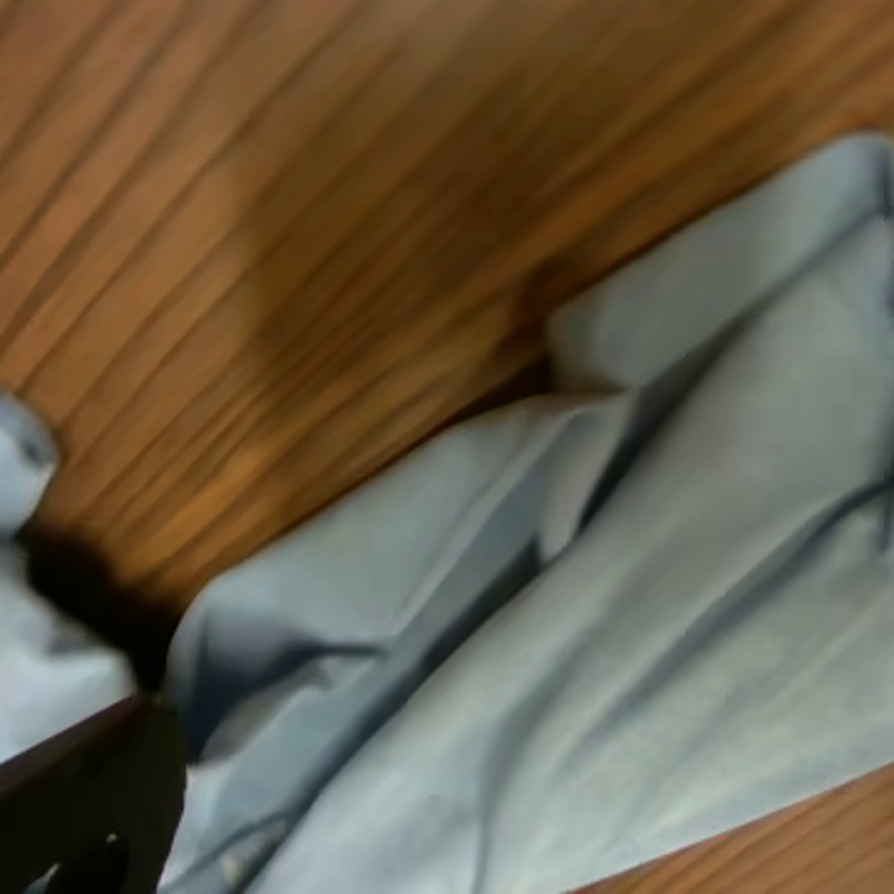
[request] whats the distance to the fabric at (646, 612) from the gripper fingers
Report lengths in inches.
[reply] 3.9 inches
